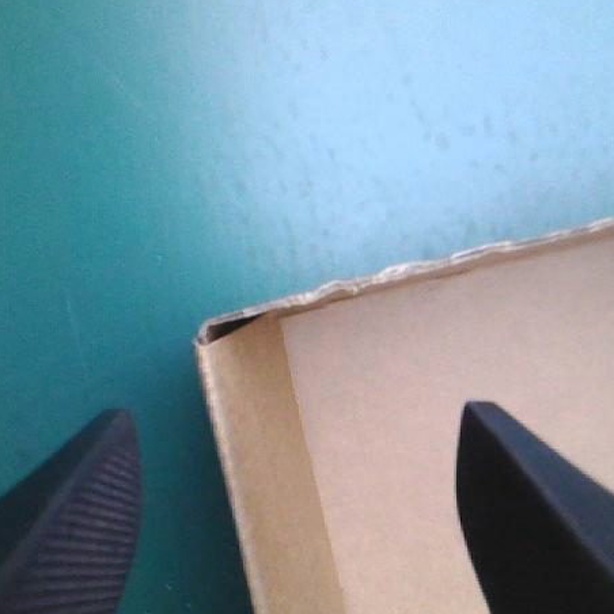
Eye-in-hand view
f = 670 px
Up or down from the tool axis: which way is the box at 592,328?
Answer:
down
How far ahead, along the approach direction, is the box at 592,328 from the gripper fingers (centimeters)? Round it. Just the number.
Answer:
15
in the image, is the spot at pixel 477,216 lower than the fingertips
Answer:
no
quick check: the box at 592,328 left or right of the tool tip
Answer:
right
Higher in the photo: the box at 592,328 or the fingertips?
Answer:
the box at 592,328
